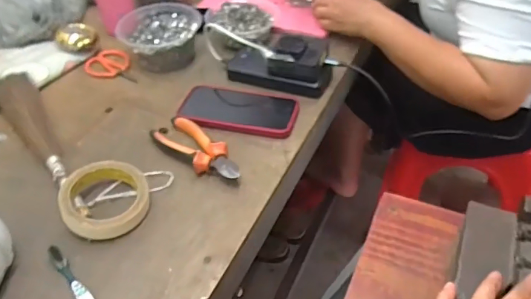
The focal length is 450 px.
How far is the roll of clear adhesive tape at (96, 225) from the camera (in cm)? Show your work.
Opposite edges: (57, 200), (150, 200)
True size parallel to the image plane ~ 10.9 cm
Size in pixels = 150 - 57 = 93 px
Distance from the camera = focal length * true size / size in pixels = 450 * 10.9 / 93 = 52.7 cm
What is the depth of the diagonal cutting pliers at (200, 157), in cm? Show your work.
Opposite edges: (171, 120), (239, 175)
True size parallel to the image plane ~ 11.5 cm
Size in pixels = sqrt((239 - 171)**2 + (175 - 120)**2) = 87 px
Distance from the camera = focal length * true size / size in pixels = 450 * 11.5 / 87 = 59.5 cm
